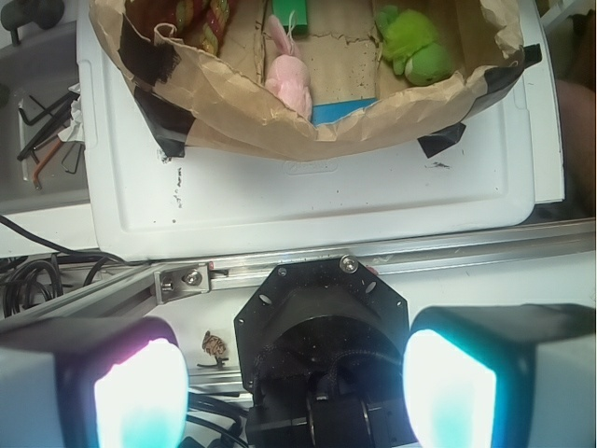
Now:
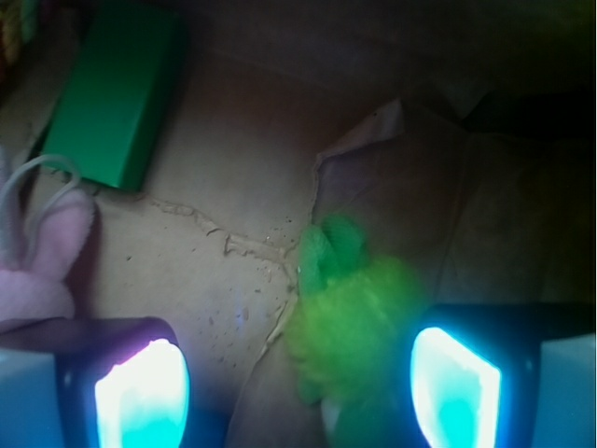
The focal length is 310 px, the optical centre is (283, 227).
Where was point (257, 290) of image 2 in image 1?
[365, 53]
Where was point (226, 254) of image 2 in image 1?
[347, 44]
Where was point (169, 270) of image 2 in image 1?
[328, 57]
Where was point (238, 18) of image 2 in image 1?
out of view
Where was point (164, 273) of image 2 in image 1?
[327, 59]
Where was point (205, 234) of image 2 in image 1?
[337, 39]
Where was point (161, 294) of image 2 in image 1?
[329, 67]
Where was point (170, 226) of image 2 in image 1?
[322, 42]
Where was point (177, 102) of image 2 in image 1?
out of view
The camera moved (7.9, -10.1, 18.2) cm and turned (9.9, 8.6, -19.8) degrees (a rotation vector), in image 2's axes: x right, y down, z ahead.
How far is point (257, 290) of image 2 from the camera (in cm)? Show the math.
In image 1: (365, 53)
Lens distortion: small
With the camera's turn undone = (365, 53) rotated by (-9.9, -8.6, 19.8) degrees = (353, 148)
Shift in y = 148 − 290 = -142 px
Pixels from centre = 148 − 227 = -79 px
Depth = (focal length × move down − pixels from centre × move ahead) ÷ shift = (310 × (-10.1) − (-79) × 18.2) ÷ (-142) = (-3131 − (-1437.8)) ÷ (-142) = -1693.2 ÷ (-142) = 11.9 cm
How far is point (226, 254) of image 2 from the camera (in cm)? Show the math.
In image 1: (347, 44)
Lens distortion: too large to triangulate
Estimated depth ≈ 11.0 cm
